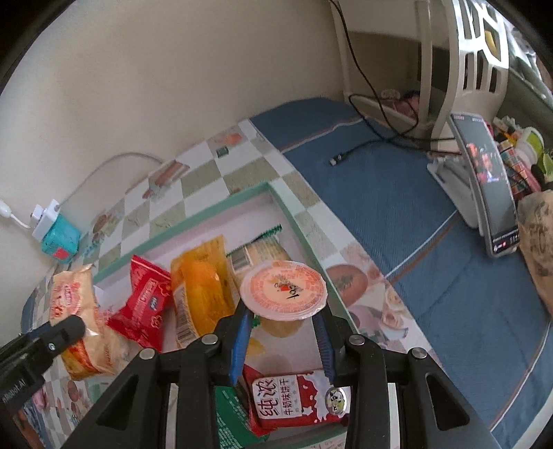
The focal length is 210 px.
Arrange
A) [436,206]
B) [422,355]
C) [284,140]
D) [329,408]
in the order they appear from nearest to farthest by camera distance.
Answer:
[422,355] < [329,408] < [436,206] < [284,140]

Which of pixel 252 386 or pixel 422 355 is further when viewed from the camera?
pixel 252 386

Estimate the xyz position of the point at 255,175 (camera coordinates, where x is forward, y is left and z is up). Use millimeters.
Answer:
(272, 33, 90)

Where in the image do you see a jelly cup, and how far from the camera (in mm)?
(283, 288), 118 mm

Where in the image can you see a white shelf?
(449, 69)

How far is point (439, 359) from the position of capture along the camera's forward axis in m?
0.12

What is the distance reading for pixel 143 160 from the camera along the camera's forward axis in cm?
34.2

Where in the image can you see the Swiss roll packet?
(74, 300)

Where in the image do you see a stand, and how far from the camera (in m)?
(458, 185), 0.191 m

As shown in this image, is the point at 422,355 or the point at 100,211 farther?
the point at 100,211

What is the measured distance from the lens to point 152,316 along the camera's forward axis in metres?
0.16

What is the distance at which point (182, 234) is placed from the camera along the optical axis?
22.7cm

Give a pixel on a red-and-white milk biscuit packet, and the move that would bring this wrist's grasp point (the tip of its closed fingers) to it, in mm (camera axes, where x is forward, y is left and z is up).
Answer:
[290,397], offset (-16, -6, -65)

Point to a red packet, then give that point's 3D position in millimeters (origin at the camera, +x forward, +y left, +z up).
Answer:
(145, 304), at (162, 124, -57)

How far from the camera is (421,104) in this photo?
0.24 meters

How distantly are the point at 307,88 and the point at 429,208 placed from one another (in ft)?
1.24

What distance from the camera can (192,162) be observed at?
12.99 inches

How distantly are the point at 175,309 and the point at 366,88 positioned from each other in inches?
22.21

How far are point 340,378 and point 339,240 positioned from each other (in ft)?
0.48

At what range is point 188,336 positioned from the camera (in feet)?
0.45

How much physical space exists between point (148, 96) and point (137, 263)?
30.6 cm

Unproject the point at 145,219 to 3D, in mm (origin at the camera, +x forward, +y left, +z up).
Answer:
(287, 213, 37)

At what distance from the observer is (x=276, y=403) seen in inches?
4.43
